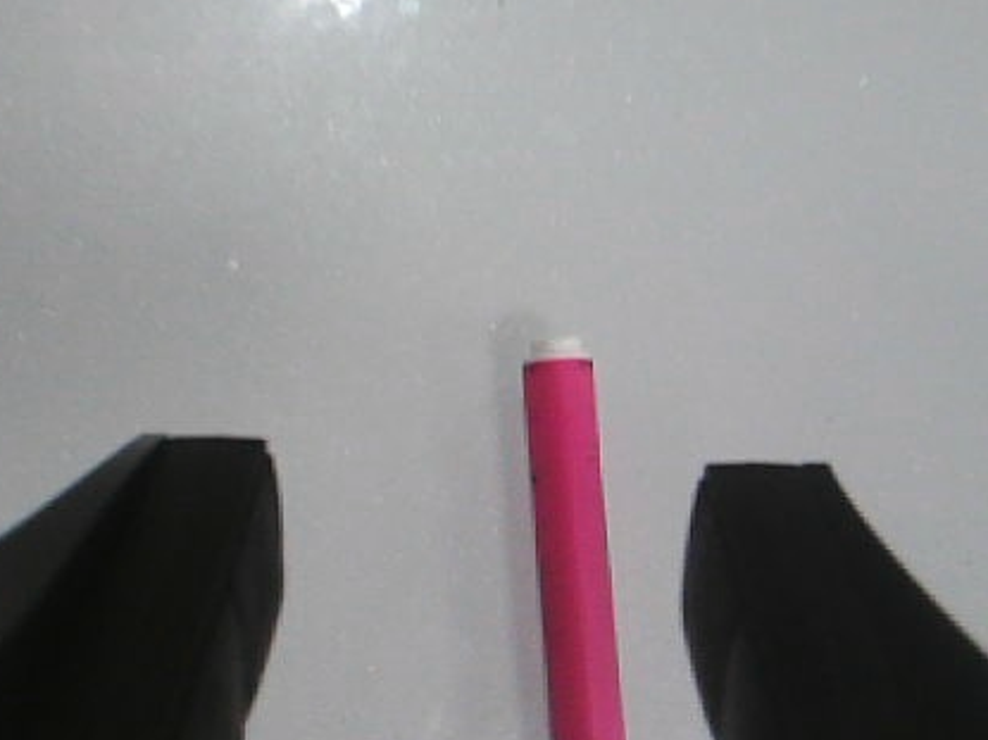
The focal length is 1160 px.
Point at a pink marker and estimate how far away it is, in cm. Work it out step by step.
Position in the image: (558, 374)
Edges: (544, 619), (613, 613)
Apparent size = sqrt((613 - 544)^2 + (619 - 613)^2) = 69 px
Real size: about 1.5 cm
Distance from the camera = focal length * real size / apparent size = 1160 * 1.5 / 69 = 25.2 cm
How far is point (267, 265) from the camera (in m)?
0.265
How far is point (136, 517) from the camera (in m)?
0.101
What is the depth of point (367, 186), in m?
0.270
